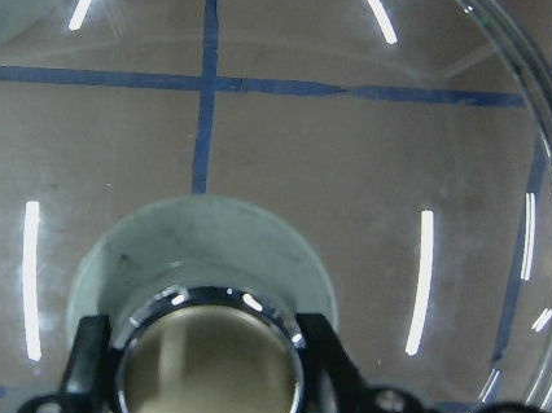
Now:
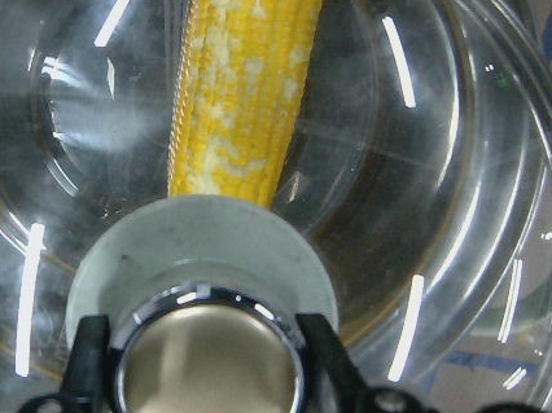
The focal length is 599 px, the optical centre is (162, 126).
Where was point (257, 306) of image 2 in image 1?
moved
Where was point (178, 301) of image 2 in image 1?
moved
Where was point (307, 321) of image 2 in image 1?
on the gripper
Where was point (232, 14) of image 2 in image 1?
out of view
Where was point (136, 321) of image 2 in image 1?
moved
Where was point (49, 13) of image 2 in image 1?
out of view
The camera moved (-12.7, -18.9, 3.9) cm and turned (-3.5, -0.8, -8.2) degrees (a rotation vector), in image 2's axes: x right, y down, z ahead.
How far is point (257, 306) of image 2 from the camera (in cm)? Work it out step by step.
Same point in image 1: it moved, so can't triangulate
Estimated depth ≈ 13.5 cm
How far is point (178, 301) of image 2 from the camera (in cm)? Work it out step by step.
Same point in image 1: it moved, so can't triangulate
Estimated depth ≈ 13.5 cm
